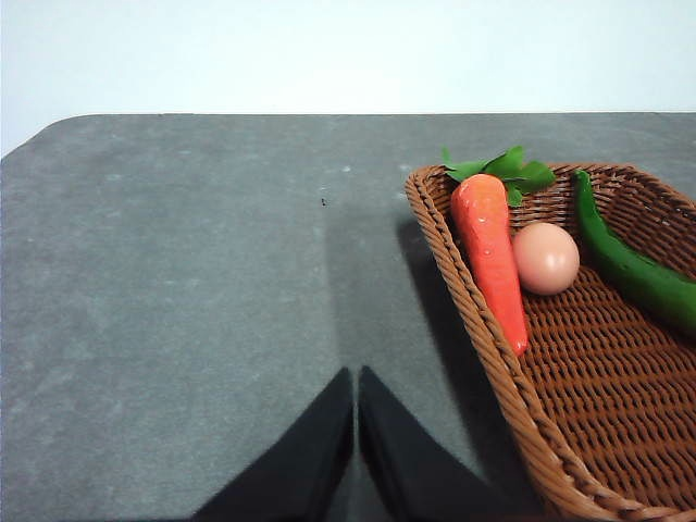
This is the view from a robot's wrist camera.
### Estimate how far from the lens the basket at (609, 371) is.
Maybe 27.7 centimetres.

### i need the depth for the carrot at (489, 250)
Around 31.4 centimetres.

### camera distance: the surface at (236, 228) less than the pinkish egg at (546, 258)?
no

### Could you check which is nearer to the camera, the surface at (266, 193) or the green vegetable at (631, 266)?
The nearer one is the green vegetable at (631, 266).

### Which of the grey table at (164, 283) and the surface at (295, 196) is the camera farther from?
the surface at (295, 196)

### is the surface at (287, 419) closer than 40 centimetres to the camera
yes

